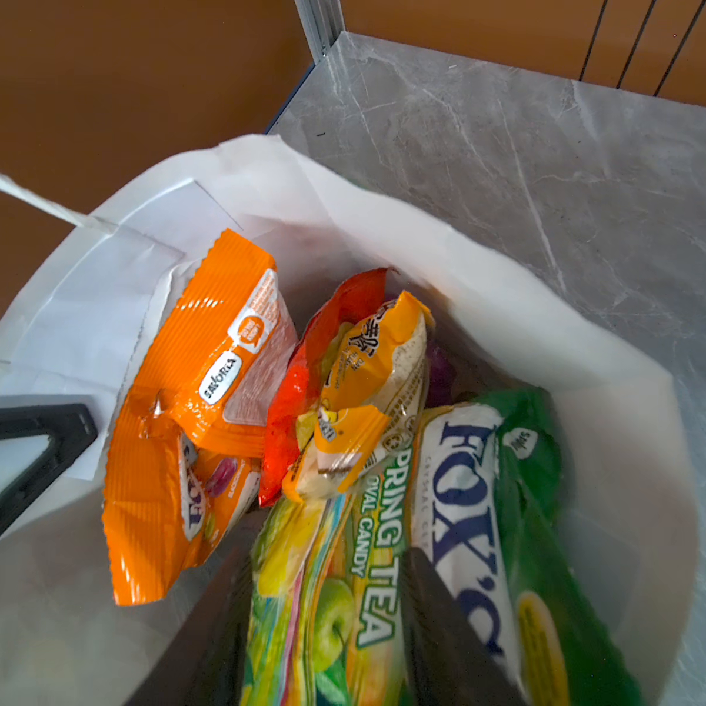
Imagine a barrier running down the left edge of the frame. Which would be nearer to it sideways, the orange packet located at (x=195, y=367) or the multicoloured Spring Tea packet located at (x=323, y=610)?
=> the orange packet
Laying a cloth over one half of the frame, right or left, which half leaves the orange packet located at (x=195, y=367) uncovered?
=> right
